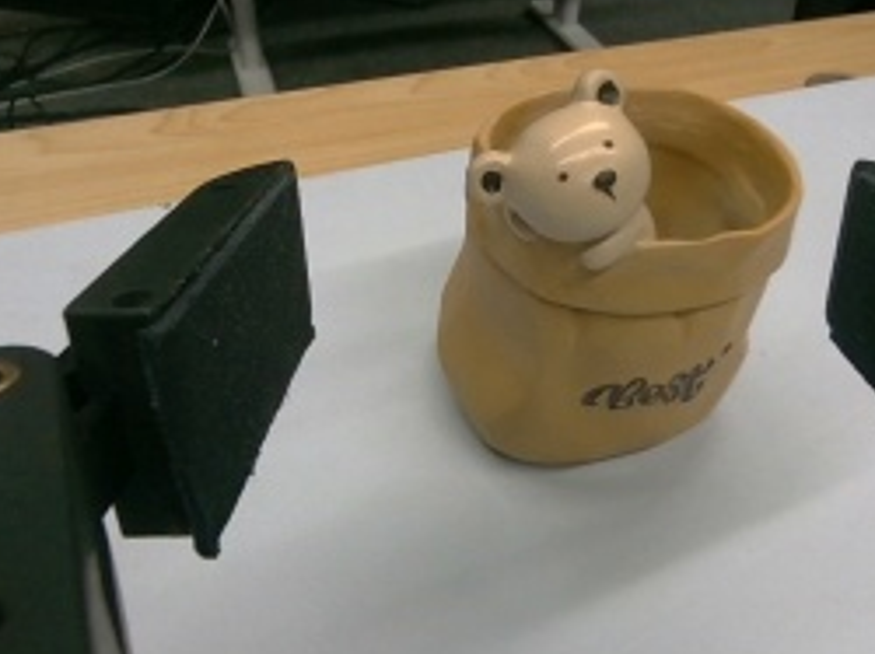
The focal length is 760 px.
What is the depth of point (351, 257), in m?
0.260
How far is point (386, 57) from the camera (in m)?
1.695
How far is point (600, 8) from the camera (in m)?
1.945
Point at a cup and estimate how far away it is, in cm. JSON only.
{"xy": [617, 299], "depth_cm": 16.2}
